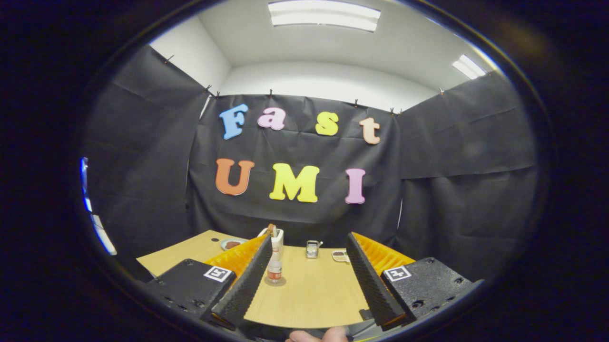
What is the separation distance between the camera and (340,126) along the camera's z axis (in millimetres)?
1284

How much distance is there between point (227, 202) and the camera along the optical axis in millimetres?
1091

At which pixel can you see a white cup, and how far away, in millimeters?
(279, 239), 765 millimeters

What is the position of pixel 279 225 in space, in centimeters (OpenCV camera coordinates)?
(-21.2, 40.6, 106.7)

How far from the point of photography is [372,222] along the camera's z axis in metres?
1.110

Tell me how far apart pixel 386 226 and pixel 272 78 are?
85.24 inches

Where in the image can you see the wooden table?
(309,294)

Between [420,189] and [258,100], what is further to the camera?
[258,100]

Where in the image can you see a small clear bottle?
(274, 268)

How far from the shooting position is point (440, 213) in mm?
725

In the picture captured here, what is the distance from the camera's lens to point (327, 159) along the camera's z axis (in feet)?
3.990

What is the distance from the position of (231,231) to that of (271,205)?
0.418 m

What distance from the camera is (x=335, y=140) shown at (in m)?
1.257

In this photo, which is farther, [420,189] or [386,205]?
[386,205]

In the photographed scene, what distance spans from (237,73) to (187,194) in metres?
1.886

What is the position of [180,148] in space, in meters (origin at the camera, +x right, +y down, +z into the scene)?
(-1.109, -0.279, 0.983)

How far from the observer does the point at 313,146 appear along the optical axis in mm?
1232

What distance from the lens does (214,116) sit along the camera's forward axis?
125.6 centimetres

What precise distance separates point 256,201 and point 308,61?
6.991 feet

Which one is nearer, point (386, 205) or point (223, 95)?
point (386, 205)
